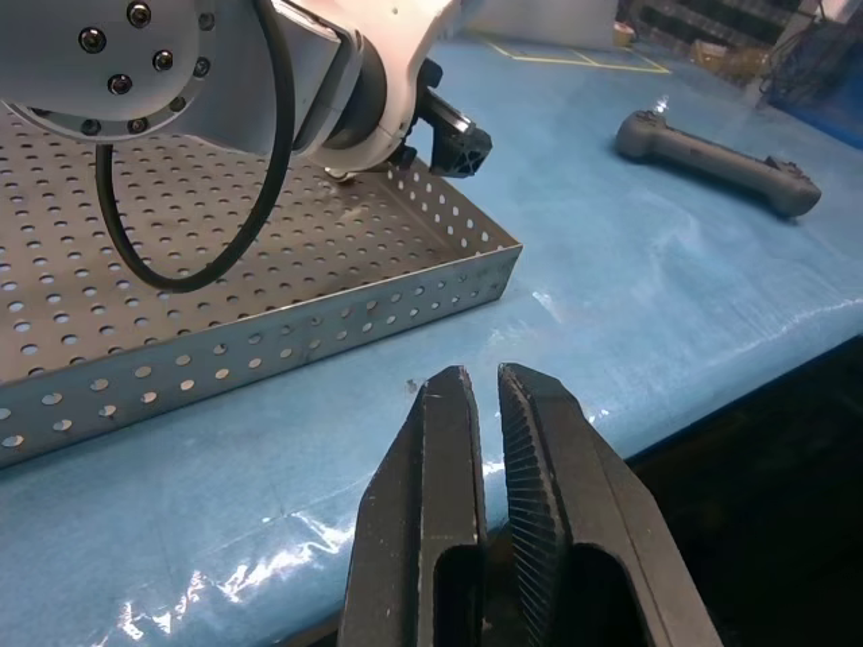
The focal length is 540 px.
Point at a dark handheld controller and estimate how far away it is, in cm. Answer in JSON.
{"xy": [645, 138], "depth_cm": 56.7}
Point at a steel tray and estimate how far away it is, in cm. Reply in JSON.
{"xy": [355, 263], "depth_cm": 32.8}
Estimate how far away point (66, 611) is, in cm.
17.0
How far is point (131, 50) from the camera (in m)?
0.136
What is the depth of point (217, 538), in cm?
19.7
